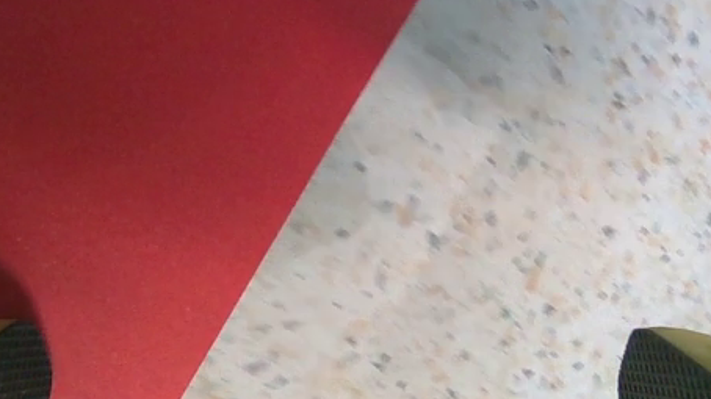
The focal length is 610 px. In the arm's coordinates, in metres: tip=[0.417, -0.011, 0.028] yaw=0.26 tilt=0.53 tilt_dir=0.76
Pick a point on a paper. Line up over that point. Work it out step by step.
Paper: at (102, 36)
Spot straight below the gripper: (279, 296)
Gap right in the image ≈ -0.026 m
Gap up in the image ≈ 0.048 m
Image right, in the arm's axes = (cos(yaw), sin(yaw)) = (cos(0.26), sin(0.26)) = (0.966, 0.257)
Image up, in the arm's axes = (-sin(yaw), cos(yaw)) = (-0.257, 0.966)
Move = gap right * image right + gap up * image up = -0.026 * (0.966, 0.257) + 0.048 * (-0.257, 0.966) = (-0.037, 0.040) m
New position = tip + move = (0.417, -0.011) + (-0.037, 0.040) = (0.380, 0.029) m
Distance to move = sqrt((-0.037)^2 + 0.040^2) = 0.054 m
Lined up before moving (within 0.02 m)? 0.054 >= 0.02, so no
